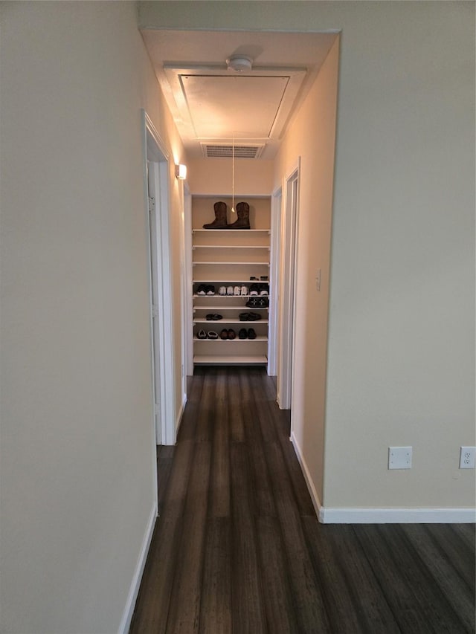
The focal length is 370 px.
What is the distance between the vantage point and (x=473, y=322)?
77.5 inches

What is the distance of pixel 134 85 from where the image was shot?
1.67 m

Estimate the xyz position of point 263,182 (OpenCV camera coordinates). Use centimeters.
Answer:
(31, -165, 456)

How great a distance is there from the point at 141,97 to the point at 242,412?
2.72 meters

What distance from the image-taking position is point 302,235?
2.69m

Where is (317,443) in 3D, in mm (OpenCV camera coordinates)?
(469, 748, 2205)

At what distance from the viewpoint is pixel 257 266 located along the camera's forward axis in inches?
196

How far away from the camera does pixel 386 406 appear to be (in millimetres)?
2025

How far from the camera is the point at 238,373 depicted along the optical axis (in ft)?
15.7

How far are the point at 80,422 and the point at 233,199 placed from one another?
4.11m

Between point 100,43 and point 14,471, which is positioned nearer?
point 14,471

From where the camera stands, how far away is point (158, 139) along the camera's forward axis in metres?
2.21

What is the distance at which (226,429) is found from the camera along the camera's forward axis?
3236 millimetres

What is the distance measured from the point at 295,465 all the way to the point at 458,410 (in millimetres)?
1162

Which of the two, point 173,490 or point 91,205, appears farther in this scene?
point 173,490

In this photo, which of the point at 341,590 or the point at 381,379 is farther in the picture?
the point at 381,379

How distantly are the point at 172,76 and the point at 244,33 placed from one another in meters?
0.62

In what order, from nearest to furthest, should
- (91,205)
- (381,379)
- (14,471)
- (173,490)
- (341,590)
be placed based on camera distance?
(14,471) → (91,205) → (341,590) → (381,379) → (173,490)

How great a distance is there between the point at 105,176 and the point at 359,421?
1.71 meters

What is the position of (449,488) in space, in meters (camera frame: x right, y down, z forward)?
(1.19, 0.97, 2.10)

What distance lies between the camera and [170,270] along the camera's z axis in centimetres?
284

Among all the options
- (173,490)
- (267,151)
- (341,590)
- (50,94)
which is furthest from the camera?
(267,151)

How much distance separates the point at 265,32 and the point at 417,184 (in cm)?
103
